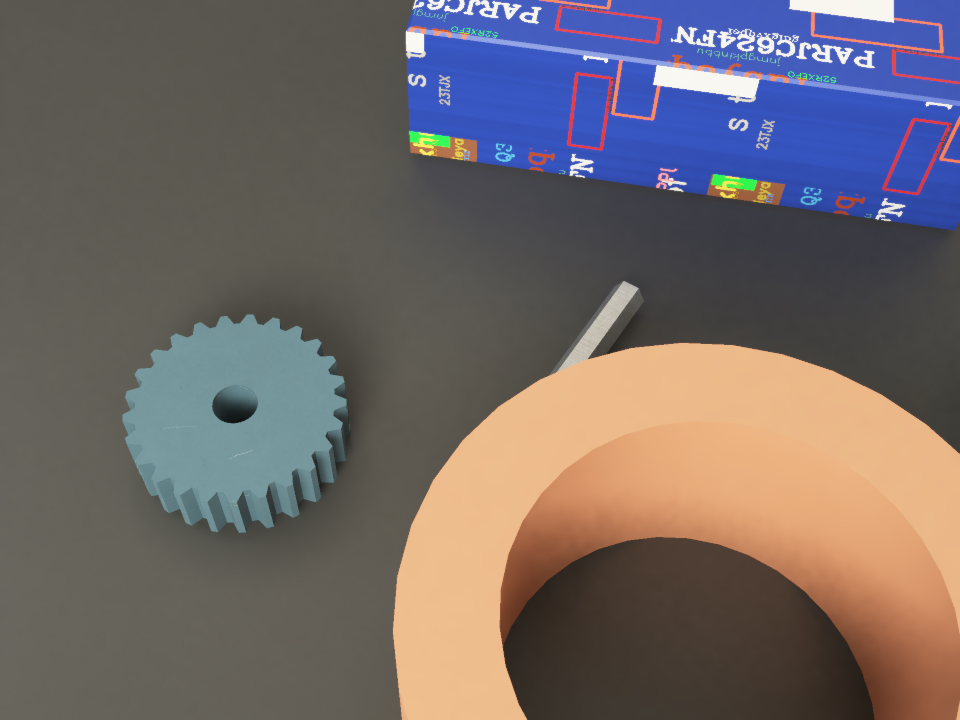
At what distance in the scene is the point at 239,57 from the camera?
0.343m

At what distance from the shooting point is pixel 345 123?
1.081 feet

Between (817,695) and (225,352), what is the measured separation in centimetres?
14.4

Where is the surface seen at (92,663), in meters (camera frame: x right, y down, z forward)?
(-0.078, 0.061, 0.244)

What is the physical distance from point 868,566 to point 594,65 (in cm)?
13.1

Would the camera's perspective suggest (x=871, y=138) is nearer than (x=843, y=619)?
No

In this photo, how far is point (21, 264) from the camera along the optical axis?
0.300 metres

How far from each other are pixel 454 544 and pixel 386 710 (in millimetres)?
51

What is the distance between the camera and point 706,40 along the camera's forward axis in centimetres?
28.8

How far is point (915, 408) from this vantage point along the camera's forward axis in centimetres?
28.2

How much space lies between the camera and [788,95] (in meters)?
0.285

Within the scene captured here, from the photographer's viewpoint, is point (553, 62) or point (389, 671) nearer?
point (389, 671)

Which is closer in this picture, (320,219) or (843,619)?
(843,619)

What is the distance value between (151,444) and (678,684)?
0.119 meters

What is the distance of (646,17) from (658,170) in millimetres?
40

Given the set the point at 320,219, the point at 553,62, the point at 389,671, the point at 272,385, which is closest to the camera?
the point at 389,671

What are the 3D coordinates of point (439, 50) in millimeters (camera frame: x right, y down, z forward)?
(-10, -74, 292)

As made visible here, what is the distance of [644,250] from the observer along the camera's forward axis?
1.006ft

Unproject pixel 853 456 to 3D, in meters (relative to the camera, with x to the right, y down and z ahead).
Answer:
(0.067, 0.017, 0.219)

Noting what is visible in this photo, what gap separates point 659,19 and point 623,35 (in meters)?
0.011

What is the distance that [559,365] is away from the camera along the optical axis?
11.01 inches

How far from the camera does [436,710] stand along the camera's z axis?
0.627 ft

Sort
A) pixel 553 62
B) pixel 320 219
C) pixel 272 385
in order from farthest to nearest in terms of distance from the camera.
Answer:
pixel 320 219
pixel 553 62
pixel 272 385
